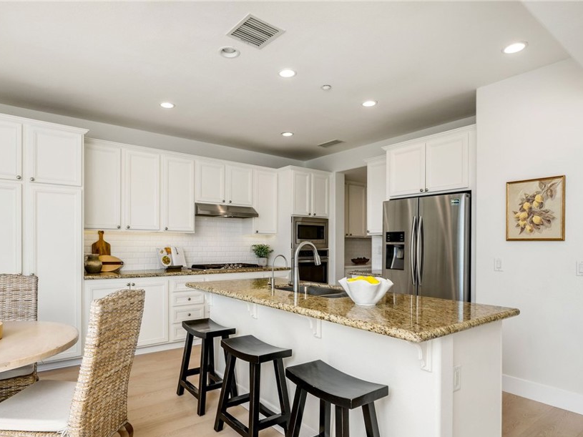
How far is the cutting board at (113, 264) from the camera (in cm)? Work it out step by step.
Edge pixels: (101, 263), (123, 263)
True size ≈ 26.1 cm
Size in pixels = 123 - 101 = 22 px
Focal length ≈ 350 px
Distance = focal length × true size / size in pixels = 350 × 26.1 / 22 = 415.2 cm
